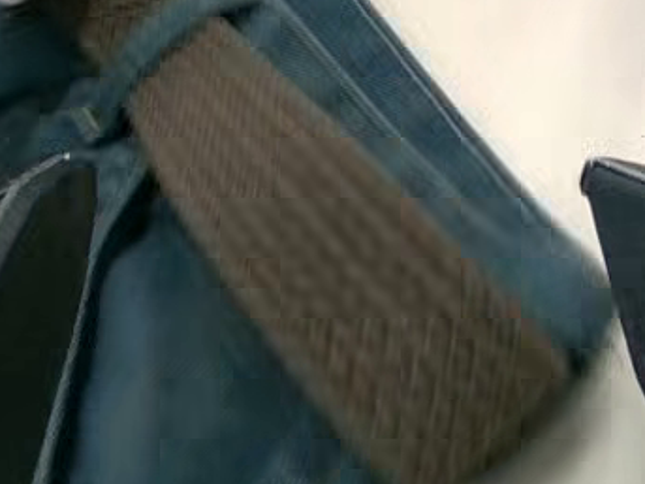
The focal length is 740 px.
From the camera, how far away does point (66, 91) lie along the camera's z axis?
0.143 meters

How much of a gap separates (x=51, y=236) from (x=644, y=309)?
70 mm

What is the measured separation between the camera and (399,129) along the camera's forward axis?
128 millimetres

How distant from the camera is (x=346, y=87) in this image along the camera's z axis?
13.3 centimetres

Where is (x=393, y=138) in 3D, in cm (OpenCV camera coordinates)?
(1.2, -1.8, 12.6)

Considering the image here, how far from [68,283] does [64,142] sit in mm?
60

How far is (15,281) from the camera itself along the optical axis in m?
0.070

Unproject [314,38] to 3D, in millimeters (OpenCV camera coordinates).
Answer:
(-1, -39, 138)

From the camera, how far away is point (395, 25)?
0.139 metres

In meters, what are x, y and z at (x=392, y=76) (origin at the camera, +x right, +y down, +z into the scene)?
(0.012, -0.030, 0.132)

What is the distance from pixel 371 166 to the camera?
11.5 cm

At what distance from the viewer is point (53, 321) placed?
8.2cm

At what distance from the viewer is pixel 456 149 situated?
0.411 feet

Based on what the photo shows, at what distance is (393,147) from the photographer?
0.409 feet
